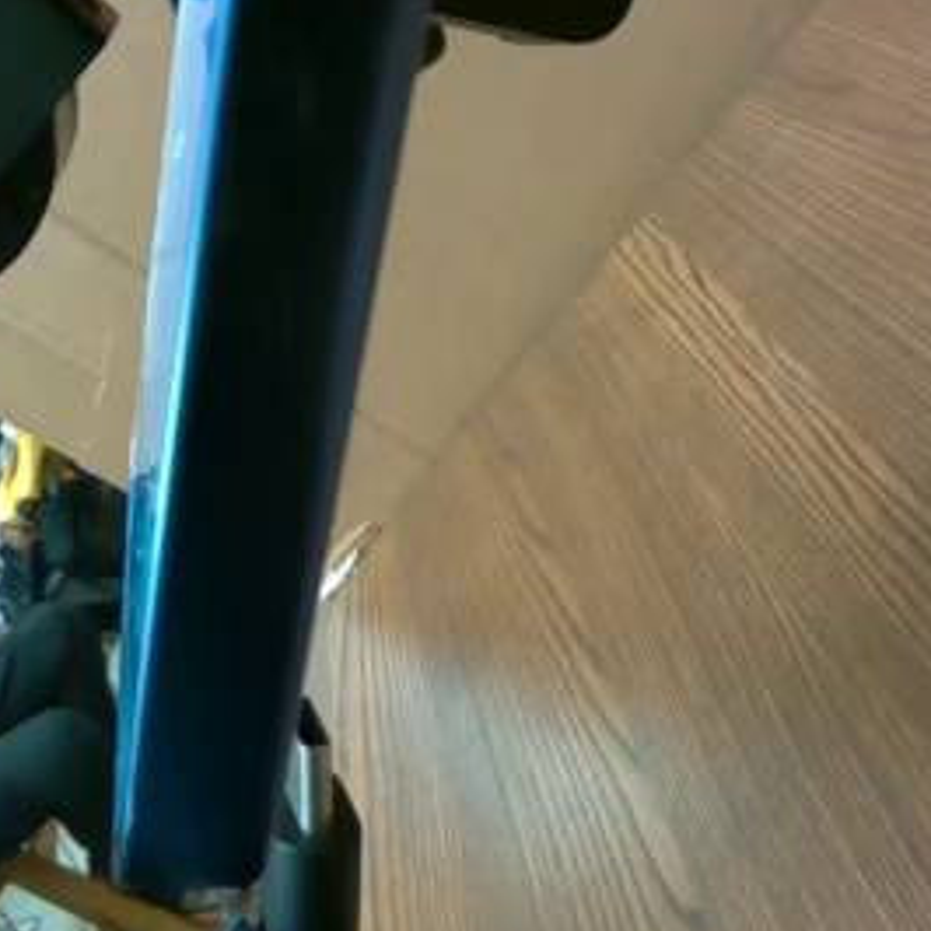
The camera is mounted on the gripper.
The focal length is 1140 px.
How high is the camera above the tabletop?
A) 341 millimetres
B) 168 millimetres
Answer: A)
